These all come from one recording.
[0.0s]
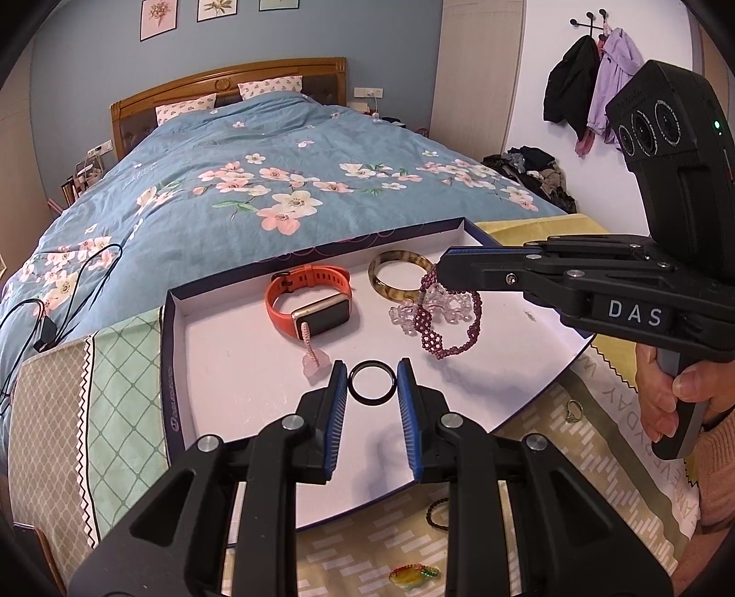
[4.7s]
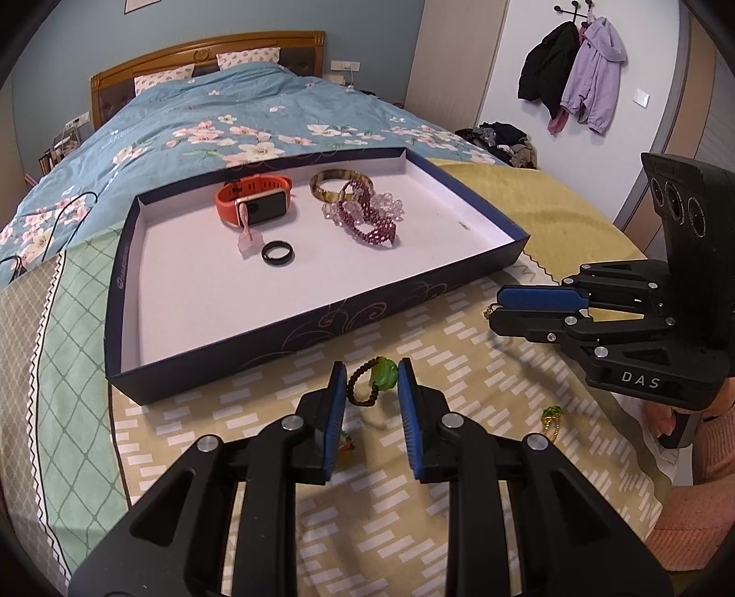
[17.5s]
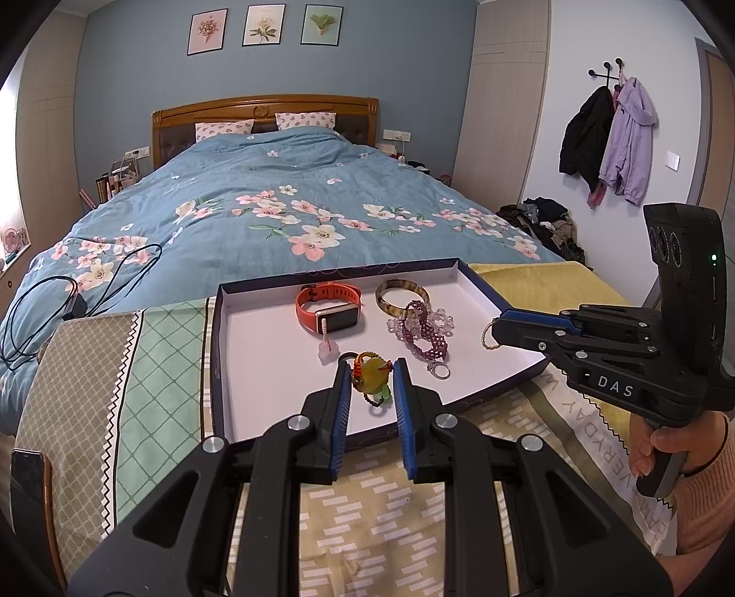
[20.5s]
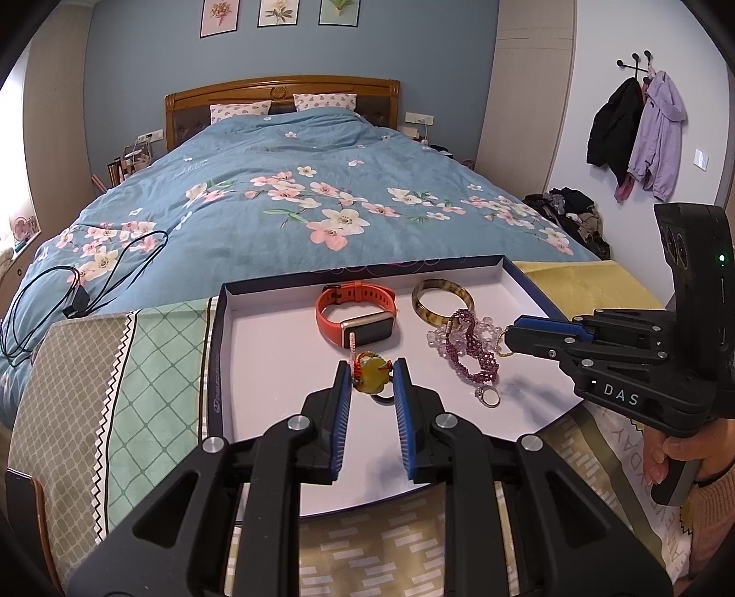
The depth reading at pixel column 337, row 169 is 0.885 m.
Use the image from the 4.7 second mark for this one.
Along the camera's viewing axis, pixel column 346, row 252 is 0.203 m out.
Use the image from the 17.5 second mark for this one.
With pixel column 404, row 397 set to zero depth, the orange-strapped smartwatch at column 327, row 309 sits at 0.164 m.
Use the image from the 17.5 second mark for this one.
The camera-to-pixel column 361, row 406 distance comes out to 0.209 m.
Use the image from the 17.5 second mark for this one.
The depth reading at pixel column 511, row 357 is 0.267 m.
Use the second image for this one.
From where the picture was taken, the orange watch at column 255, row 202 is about 0.195 m away.
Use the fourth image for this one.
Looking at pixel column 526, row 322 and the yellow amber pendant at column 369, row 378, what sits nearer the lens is the yellow amber pendant at column 369, row 378.
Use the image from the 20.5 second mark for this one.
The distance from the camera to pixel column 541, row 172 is 1.644 m.
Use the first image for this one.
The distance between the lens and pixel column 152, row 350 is 0.176 m.
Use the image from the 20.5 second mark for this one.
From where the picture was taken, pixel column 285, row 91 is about 1.567 m away.
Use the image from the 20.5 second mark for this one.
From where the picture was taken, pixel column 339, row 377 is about 0.108 m away.
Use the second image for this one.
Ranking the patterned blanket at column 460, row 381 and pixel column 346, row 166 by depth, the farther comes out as pixel column 346, row 166.
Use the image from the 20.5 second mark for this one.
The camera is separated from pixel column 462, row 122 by 2.101 m.
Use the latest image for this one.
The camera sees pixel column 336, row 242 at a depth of 0.457 m.
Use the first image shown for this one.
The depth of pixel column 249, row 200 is 0.457 m.
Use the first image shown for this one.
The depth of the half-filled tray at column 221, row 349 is 0.184 m.
